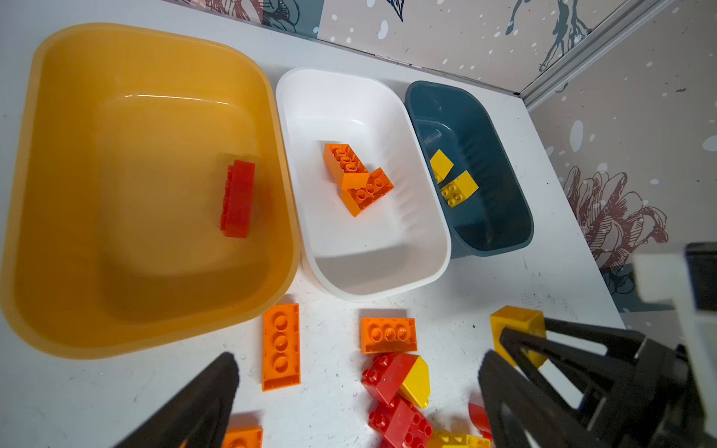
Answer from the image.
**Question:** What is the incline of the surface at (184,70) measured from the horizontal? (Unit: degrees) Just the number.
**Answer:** 80

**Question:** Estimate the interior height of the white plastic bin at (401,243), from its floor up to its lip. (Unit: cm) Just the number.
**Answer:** 6.2

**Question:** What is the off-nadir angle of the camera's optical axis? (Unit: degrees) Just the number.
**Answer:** 32

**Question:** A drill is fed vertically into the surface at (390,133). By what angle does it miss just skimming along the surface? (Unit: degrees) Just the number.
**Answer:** 9

